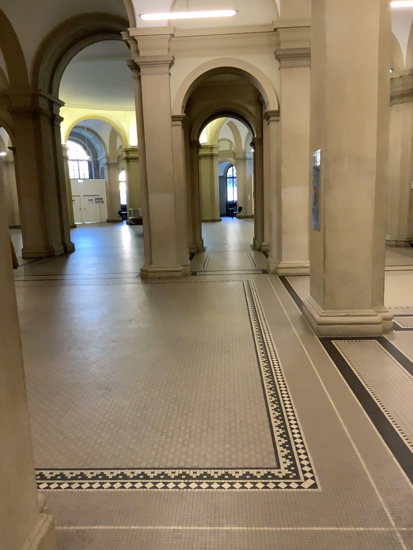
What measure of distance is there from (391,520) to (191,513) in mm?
990

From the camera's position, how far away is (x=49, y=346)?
4984mm

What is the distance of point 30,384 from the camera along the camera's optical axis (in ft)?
13.1

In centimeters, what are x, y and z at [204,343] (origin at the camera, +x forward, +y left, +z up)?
(495, 1, -81)

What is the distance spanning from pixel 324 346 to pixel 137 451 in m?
2.51

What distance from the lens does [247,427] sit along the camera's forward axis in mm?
3170

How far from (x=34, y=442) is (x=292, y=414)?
5.89 ft

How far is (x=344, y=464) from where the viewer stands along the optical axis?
106 inches

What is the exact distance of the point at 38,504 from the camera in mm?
2041

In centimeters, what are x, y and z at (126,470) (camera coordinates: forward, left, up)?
(272, 47, -120)

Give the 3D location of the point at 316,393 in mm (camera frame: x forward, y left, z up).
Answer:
(3662, -886, -997)

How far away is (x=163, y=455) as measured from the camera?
287cm

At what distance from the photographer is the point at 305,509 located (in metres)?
2.34

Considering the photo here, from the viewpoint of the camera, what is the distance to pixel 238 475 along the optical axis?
2641mm

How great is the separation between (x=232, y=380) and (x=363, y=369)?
119 cm

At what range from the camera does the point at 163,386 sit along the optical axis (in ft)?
12.8

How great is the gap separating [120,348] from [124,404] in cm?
134
